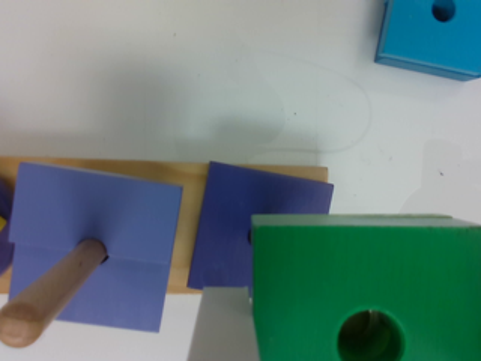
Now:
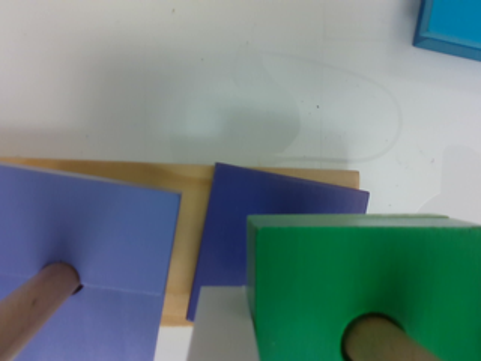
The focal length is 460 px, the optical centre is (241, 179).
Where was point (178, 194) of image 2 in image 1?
[180, 188]
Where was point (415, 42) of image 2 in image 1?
[376, 60]
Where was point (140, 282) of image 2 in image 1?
[151, 254]
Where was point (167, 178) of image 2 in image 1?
[170, 173]
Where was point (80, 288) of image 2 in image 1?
[106, 258]
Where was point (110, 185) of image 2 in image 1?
[128, 181]
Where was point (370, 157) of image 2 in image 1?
[339, 155]
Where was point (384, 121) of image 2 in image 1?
[350, 125]
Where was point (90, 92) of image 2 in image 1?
[106, 102]
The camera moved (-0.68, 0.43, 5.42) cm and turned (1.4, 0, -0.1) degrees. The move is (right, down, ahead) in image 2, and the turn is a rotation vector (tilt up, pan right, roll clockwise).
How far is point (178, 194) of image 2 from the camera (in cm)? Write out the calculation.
In image 1: (180, 188)
Lens distortion: small
Corrected for the turn = (180, 188) rotated by (-1.4, 0, 0.1) degrees = (180, 199)
Disparity in y = 199 - 194 = 5 px, too small to triangulate
Depth ≈ 17.7 cm
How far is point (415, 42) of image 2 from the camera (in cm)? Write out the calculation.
In image 1: (376, 60)
Lens distortion: small
Corrected for the turn = (376, 60) rotated by (-1.4, 0, 0.1) degrees = (375, 72)
Disparity in x = 375 - 415 = -40 px
Pixels from centre = 375 - 241 = 134 px
Depth = (focal length * move right - pixels from centre * move ahead) / disparity = (460 * (-0.68) - 134 * 5.42) / (-40) = (-312.8 - 726.28) / (-40) = -1039.08 / (-40) = 26.0 cm
